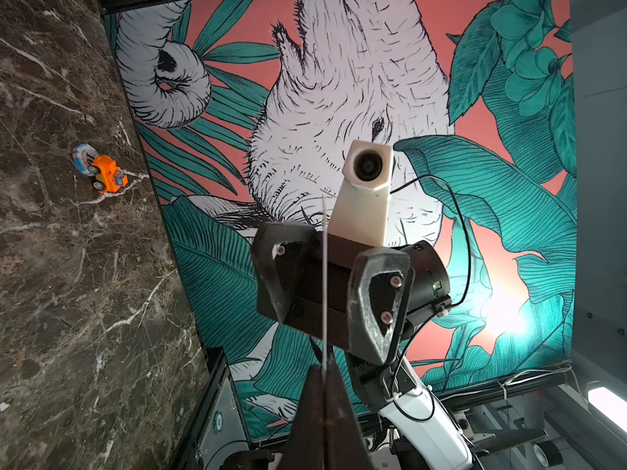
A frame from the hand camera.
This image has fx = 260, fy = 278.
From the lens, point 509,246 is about 26 in away.
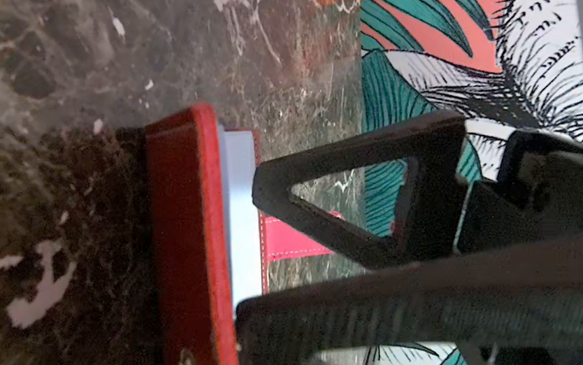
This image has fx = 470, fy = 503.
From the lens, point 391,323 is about 3 in away.
